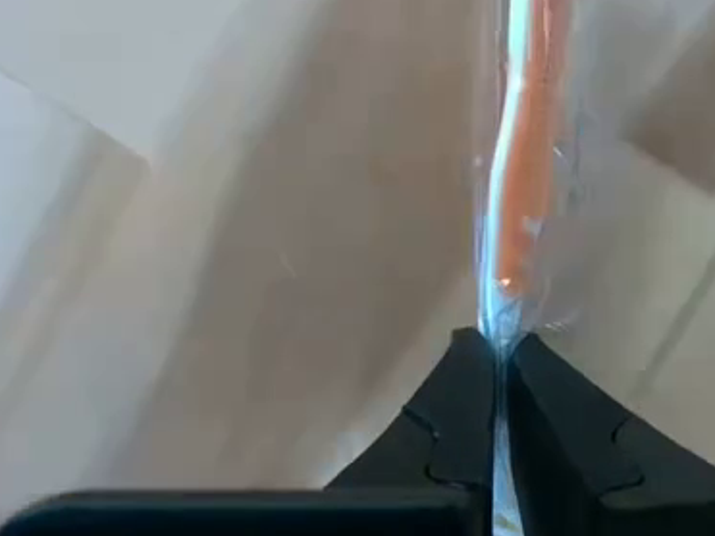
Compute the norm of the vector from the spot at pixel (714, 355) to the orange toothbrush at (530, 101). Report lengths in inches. 2.2 in.
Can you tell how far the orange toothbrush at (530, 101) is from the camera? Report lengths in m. 0.104 m.
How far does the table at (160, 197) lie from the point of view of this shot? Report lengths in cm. 11.5 cm.
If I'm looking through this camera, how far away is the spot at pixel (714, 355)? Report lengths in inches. 4.1 in.
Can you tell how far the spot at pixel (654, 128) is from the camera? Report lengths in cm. 10.1 cm.
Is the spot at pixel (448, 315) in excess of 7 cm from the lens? Yes.
